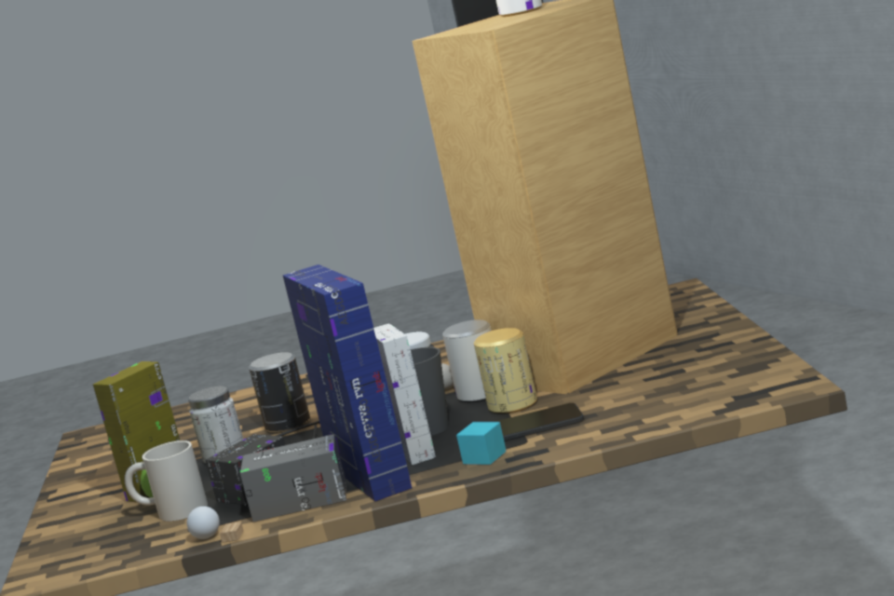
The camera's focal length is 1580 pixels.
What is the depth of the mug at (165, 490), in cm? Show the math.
Actual span ≈ 10.8 cm
Opposite edges: (154, 448), (173, 520)
Span in the image = √((173 - 154)² + (520 - 448)²) = 74 px
Depth = focal length × actual span / span in the image = 1580 × 10.8 / 74 = 230.6 cm
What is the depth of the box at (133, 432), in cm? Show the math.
Actual span ≈ 10.0 cm
Opposite edges: (109, 439), (174, 421)
Span in the image = √((174 - 109)² + (439 - 421)²) = 67 px
Depth = focal length × actual span / span in the image = 1580 × 10.0 / 67 = 235.8 cm
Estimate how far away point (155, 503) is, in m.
2.192
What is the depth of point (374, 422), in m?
2.063
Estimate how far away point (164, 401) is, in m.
2.310
